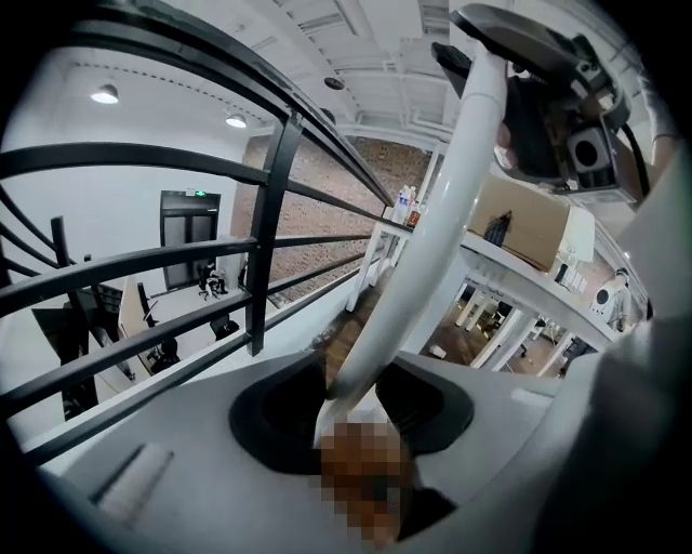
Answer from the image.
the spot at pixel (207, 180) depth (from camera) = 3.68 m
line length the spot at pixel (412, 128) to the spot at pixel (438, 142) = 0.54 m
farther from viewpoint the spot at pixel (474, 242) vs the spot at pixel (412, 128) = The spot at pixel (412, 128)
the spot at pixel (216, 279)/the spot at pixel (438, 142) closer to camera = The spot at pixel (438, 142)
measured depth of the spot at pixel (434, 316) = 0.33 m
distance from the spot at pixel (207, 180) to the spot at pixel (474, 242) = 6.29 m
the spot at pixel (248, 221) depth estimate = 4.73 m
